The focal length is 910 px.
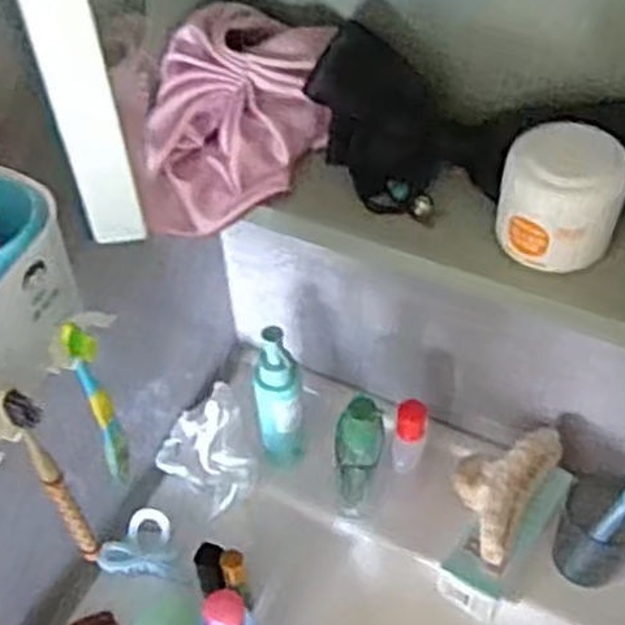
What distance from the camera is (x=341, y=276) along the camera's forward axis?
74.1 centimetres

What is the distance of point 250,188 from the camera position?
1.710ft

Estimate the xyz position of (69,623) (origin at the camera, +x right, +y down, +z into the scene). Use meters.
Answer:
(-0.197, 0.252, 0.714)

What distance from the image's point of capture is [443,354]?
28.87 inches

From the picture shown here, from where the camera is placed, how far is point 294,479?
2.542 feet

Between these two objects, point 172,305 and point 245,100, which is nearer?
point 245,100

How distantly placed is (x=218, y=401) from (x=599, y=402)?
31.9cm

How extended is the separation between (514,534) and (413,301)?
0.195 meters

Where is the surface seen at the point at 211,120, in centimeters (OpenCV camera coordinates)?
(-5.8, -10.9, 53.5)

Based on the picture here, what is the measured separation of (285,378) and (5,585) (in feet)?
0.841

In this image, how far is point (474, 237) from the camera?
496mm

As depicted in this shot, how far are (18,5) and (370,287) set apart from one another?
507 millimetres

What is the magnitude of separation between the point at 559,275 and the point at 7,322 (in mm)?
279

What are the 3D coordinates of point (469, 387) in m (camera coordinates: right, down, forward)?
(0.128, 0.062, 0.753)

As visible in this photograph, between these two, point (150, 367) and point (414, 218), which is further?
point (150, 367)

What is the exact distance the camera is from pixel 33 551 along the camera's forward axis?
0.636 metres

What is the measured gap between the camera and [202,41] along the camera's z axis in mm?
517

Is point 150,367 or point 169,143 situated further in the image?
point 150,367

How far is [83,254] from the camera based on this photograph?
614 millimetres

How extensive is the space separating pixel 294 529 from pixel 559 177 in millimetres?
409

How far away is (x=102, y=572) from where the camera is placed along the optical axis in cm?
72.8
